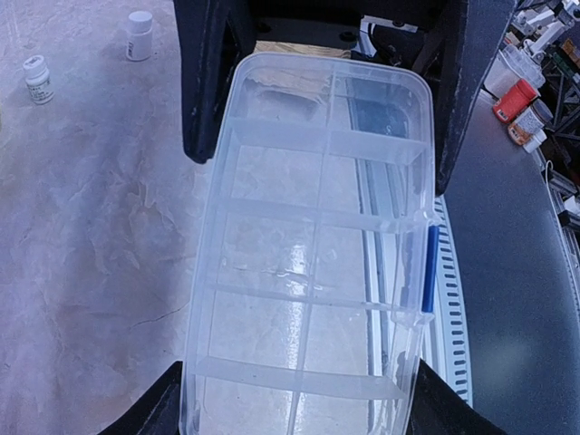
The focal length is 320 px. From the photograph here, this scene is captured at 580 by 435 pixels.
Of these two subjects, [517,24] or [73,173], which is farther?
[517,24]

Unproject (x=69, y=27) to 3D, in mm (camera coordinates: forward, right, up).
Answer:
(329, -322, 277)

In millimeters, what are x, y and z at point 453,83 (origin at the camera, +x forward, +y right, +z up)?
(81, 48, 40)

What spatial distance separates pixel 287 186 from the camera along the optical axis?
3.49 inches

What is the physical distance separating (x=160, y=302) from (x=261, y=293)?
0.179 meters

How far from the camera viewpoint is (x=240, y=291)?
81 mm

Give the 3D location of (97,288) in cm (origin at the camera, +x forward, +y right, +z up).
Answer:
(21.3, -15.0, -5.5)

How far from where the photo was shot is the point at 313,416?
7.1 centimetres

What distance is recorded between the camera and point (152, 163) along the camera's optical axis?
0.915 feet

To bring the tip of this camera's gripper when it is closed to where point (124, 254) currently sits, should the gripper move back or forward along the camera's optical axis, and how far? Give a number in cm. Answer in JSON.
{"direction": "forward", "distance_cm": 13.9}

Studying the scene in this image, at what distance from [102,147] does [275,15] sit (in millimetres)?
231

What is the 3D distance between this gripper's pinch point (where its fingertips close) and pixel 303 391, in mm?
22

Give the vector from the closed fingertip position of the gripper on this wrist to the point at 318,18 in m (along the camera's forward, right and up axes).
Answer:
(0.023, 0.010, 0.135)

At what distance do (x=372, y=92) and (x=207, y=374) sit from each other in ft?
0.300

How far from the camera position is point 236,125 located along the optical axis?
0.301ft

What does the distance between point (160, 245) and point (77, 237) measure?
0.242ft

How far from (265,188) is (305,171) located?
0.013 metres

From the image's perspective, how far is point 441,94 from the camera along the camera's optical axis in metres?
0.086

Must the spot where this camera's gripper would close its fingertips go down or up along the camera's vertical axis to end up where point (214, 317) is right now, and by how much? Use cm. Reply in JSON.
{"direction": "up", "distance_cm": 2.5}

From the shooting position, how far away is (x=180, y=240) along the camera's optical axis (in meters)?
0.255

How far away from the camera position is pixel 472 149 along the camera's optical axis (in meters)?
0.476

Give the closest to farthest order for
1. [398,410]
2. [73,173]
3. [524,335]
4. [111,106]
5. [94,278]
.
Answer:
1. [398,410]
2. [94,278]
3. [73,173]
4. [111,106]
5. [524,335]

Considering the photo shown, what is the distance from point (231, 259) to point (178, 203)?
0.205 meters

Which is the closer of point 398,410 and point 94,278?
point 398,410

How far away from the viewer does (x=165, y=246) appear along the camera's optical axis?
0.248 metres

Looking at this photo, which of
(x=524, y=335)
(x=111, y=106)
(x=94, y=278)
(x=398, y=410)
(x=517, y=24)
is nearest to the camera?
(x=398, y=410)

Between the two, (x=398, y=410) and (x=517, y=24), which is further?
(x=517, y=24)
